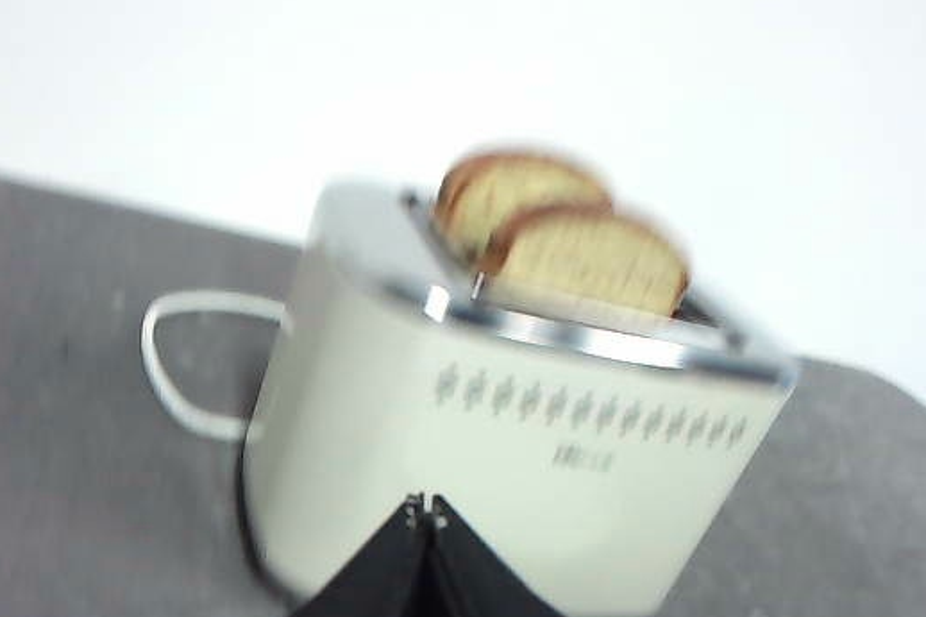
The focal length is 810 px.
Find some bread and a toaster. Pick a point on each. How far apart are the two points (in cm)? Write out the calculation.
Bread: pixel (488, 186), depth: about 39.8 cm
Toaster: pixel (592, 433), depth: about 37.5 cm
Offset across the image: about 12.8 cm
Depth offset = 39.8 - 37.5 = 2.3 cm
Distance = sqrt(offset across the image^2 + depth offset^2) = sqrt(12.8^2 + 2.3^2) = 13.0 cm
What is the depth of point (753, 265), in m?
1.00
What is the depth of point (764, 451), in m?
0.77
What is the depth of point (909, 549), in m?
0.69
